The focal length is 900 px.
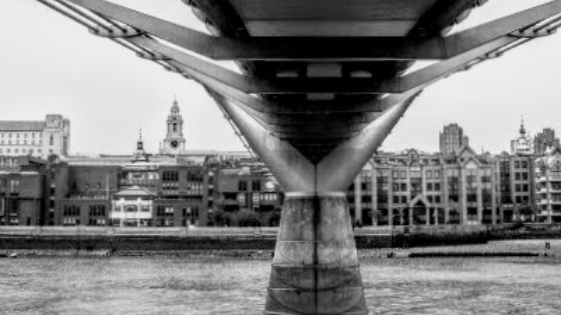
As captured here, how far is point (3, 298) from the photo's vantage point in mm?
44375

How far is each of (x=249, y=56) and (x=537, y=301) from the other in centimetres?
2915

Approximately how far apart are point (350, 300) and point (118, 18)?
477 inches

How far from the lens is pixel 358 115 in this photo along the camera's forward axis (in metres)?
21.5

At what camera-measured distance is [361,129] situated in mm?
22571

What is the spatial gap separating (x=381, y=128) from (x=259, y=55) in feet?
28.6

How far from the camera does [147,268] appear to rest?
234 ft

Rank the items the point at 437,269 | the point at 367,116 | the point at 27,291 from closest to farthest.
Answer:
1. the point at 367,116
2. the point at 27,291
3. the point at 437,269

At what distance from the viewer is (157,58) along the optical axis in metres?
16.9

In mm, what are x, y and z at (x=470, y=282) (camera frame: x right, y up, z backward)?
(11073, -7249, -52148)

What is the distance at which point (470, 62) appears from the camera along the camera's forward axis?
1701 cm

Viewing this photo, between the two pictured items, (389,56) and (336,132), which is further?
(336,132)

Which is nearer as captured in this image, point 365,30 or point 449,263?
point 365,30

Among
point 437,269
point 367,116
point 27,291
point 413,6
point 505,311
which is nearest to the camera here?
point 413,6

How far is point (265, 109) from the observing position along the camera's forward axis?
65.6 feet

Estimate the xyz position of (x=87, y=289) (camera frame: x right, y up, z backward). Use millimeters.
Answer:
(-10543, -7186, -50127)

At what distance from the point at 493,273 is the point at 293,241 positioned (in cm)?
3927

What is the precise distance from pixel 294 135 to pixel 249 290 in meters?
25.9

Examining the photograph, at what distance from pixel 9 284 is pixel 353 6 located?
45.3 metres

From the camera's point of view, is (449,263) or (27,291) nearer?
(27,291)

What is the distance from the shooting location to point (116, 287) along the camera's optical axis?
51089mm

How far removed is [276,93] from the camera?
701 inches

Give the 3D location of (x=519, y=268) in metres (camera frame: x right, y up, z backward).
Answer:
(17.40, -8.05, -64.99)
